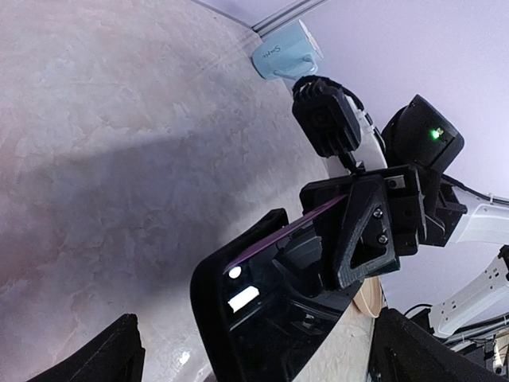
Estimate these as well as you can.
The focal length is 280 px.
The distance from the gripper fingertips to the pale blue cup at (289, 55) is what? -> 438 mm
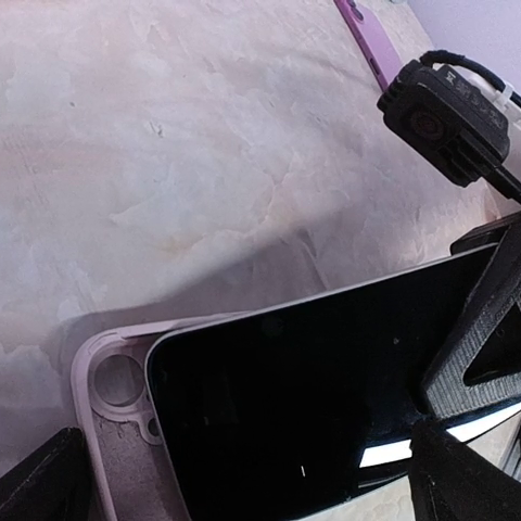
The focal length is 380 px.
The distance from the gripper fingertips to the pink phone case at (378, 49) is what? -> 347 mm
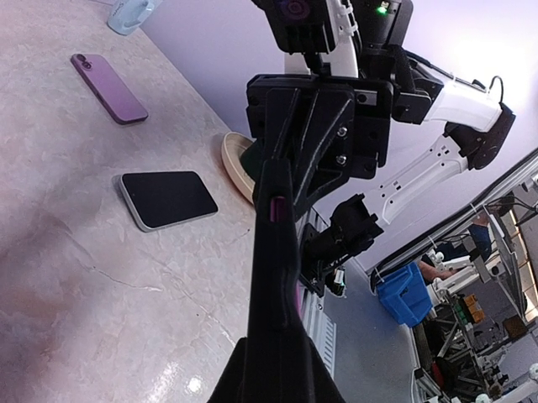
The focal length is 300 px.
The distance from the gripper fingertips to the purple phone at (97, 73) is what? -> 434 mm
